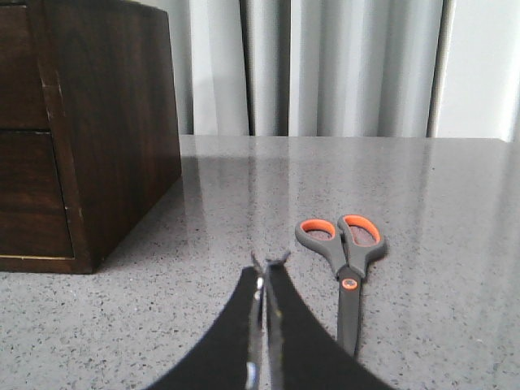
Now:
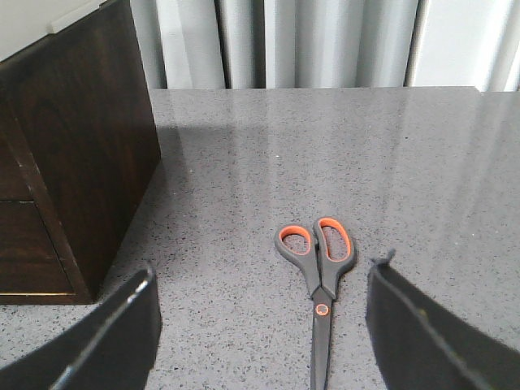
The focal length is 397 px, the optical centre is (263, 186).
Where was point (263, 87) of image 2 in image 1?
[286, 135]
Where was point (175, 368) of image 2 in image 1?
[175, 330]
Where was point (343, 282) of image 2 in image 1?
[373, 268]
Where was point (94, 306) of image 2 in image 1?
[92, 277]
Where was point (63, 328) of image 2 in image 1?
[55, 292]
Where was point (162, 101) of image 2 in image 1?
[188, 141]
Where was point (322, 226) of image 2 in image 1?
[348, 223]
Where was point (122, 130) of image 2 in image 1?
[147, 119]
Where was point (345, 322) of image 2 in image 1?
[377, 300]
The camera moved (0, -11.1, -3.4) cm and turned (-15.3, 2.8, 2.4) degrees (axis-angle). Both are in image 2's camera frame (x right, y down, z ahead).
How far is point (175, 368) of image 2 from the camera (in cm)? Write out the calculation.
In image 1: (175, 330)
Lens distortion: small
Corrected for the turn = (175, 330) rotated by (15.3, -2.8, -2.4) degrees = (164, 223)
Disparity in y = 223 − 368 = -145 px
Pixels from centre = 223 − 186 = 37 px
Depth = (focal length × move down − pixels from centre × move ahead) / disparity = (397 × (-11.1) − 37 × (-3.4)) / (-145) = (-4406.7 − (-125.8)) / (-145) = -4280.9 / (-145) = 29.5 cm
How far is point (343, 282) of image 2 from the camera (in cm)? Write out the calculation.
In image 1: (373, 268)
Lens distortion: small
Corrected for the turn = (373, 268) rotated by (15.3, -2.8, -2.4) degrees = (352, 156)
Disparity in y = 156 − 282 = -126 px
Pixels from centre = 156 − 186 = -30 px
Depth = (focal length × move down − pixels from centre × move ahead) / disparity = (397 × (-11.1) − (-30) × (-3.4)) / (-126) = (-4406.7 − 102) / (-126) = -4508.7 / (-126) = 35.8 cm
